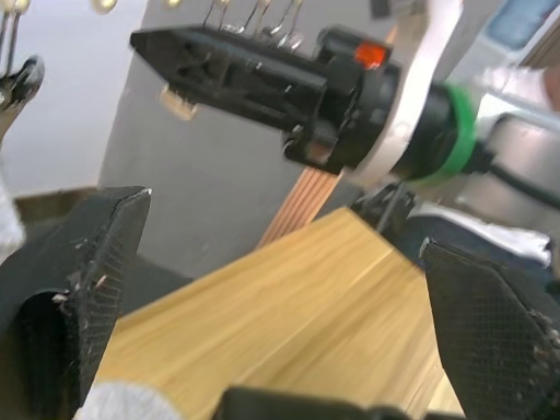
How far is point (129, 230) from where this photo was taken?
0.083 metres

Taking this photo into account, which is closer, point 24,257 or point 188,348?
point 24,257

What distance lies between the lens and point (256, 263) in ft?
1.769

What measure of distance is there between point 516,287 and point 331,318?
43.1cm

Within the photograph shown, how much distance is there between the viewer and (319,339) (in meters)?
0.461

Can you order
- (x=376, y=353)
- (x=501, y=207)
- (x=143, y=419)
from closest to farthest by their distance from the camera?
1. (x=501, y=207)
2. (x=143, y=419)
3. (x=376, y=353)

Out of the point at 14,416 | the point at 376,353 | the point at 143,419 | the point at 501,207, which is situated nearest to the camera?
the point at 14,416

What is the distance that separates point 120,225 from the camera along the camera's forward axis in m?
0.076

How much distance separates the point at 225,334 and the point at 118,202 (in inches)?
14.80

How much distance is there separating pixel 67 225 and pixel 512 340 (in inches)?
2.98

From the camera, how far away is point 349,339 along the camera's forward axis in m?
0.473

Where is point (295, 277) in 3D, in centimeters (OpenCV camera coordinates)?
(2.0, 8.2, 53.6)

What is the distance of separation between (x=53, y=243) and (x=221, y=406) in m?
0.041

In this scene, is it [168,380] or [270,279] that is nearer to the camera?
[168,380]

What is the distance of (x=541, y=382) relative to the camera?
2.58 inches

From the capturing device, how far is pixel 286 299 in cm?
50.0

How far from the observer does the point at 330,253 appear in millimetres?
595

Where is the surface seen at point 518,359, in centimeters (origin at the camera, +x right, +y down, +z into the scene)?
(3.8, 2.4, 7.0)

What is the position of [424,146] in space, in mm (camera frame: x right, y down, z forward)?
(60, -27, 181)

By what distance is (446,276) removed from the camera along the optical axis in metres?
0.095

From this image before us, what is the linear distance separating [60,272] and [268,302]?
0.437m
